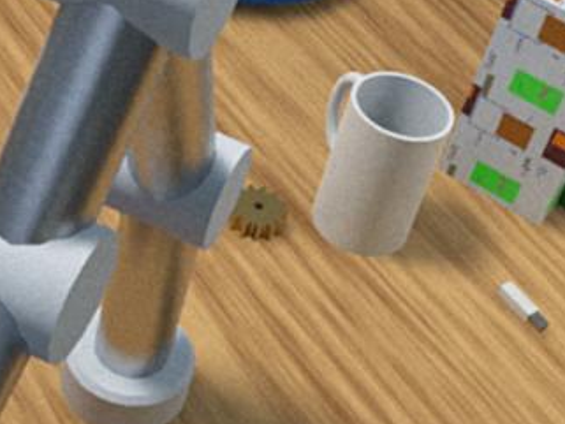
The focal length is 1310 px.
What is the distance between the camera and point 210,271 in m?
0.886

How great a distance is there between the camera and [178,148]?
59.7cm

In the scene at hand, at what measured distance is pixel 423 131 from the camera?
36.40 inches

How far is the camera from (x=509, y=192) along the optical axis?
0.997m

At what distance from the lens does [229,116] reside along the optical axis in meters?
1.010

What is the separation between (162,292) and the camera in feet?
2.345

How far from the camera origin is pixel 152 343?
0.744 metres

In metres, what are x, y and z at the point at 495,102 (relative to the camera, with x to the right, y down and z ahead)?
(0.157, -0.080, 0.962)

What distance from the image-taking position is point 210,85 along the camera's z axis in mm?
572

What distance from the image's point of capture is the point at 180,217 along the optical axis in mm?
659
